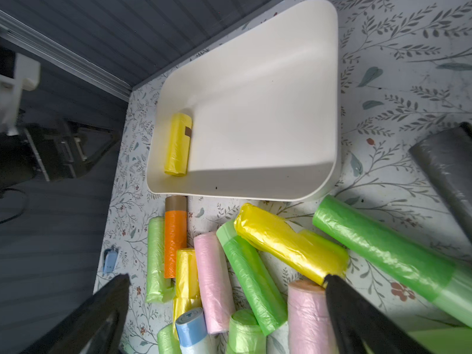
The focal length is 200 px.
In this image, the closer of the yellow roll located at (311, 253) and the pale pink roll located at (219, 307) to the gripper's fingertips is the yellow roll.
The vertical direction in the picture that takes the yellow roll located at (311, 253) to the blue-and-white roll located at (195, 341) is down.
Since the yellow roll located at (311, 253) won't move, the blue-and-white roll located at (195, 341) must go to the right in the image to meet it.
